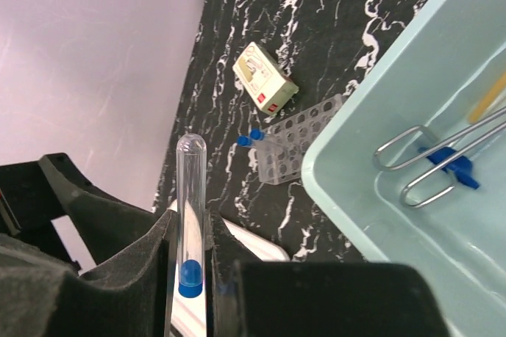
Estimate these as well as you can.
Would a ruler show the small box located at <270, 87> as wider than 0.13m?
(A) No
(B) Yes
A
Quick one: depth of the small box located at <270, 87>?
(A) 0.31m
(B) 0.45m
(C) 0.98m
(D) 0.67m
B
